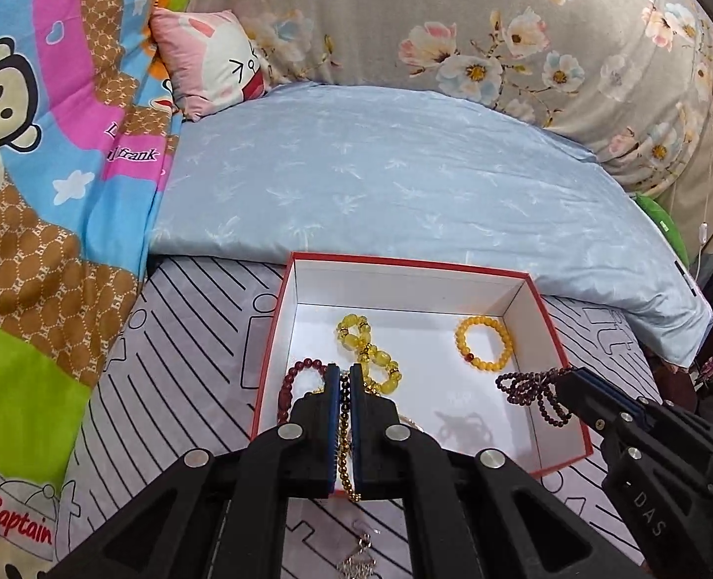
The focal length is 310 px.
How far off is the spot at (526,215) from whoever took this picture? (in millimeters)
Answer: Roughly 419 mm.
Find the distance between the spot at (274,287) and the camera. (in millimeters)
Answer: 308 mm.
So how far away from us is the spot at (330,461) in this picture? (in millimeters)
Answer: Somewhere near 71 mm.
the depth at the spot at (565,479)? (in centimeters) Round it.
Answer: Close to 18 cm.
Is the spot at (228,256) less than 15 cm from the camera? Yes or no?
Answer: no
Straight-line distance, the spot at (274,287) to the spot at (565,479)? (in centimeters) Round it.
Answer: I'd say 35 cm.
